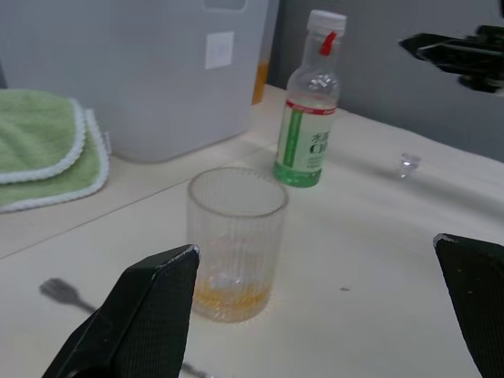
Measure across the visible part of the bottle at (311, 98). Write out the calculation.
True size ≈ 6.1 cm
Edges: (287, 93), (337, 105)
Size in the image = √((337 − 287)² + (105 − 93)²) = 51 px
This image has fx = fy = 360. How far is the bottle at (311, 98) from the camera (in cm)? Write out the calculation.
Distance = focal length × true size / size in the image = 360 × 6.1 / 51 = 43.1 cm
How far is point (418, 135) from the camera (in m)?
0.74
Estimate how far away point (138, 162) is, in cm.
45.5
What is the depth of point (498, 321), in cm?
7.3
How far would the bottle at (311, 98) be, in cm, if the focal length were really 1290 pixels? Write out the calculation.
Distance = focal length × true size / size in the image = 1290 × 6.1 / 51 = 154.3 cm
